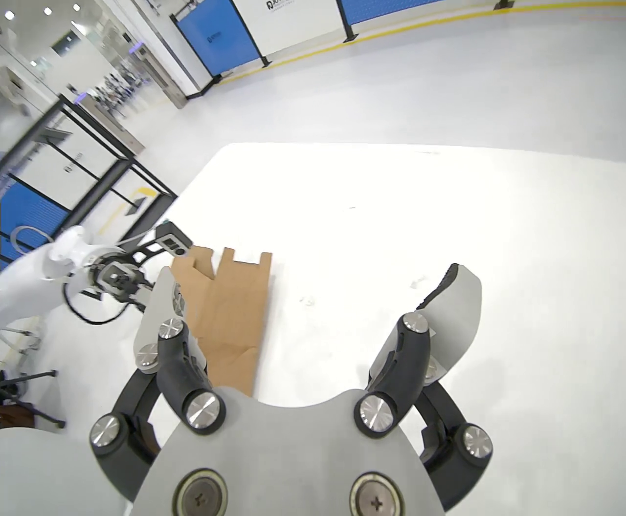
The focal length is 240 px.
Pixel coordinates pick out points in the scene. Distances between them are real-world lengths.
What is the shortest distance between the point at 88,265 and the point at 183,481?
44.4cm

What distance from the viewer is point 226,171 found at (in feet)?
2.139

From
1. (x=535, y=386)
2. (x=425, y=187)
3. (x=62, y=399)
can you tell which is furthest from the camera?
(x=62, y=399)

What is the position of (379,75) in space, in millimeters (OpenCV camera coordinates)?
(689, -1438, 1785)

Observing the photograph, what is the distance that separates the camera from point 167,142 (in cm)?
337.2

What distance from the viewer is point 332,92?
1990mm

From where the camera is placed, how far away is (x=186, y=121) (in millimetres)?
3530

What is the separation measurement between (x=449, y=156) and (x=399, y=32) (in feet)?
8.653

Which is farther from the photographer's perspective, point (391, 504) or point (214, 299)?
point (214, 299)

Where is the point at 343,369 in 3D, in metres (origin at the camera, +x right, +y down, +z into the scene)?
(0.055, 0.132, 0.264)

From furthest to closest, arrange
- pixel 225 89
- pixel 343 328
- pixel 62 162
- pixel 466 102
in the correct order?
1. pixel 225 89
2. pixel 62 162
3. pixel 466 102
4. pixel 343 328

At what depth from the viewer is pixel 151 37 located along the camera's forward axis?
3.191 m

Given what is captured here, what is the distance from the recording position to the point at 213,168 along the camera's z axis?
0.697 meters

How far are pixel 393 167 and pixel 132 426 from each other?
424 mm

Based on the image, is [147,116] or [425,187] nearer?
[425,187]

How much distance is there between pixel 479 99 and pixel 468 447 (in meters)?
1.782

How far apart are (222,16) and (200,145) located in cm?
168.5

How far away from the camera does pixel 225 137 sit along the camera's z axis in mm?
2516

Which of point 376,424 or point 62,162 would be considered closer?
point 376,424

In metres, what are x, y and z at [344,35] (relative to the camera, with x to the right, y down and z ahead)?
(0.530, -2.274, 2.283)

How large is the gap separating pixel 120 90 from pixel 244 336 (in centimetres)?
510.7

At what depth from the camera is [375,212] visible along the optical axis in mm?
354

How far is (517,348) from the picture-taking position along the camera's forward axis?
7.77 inches
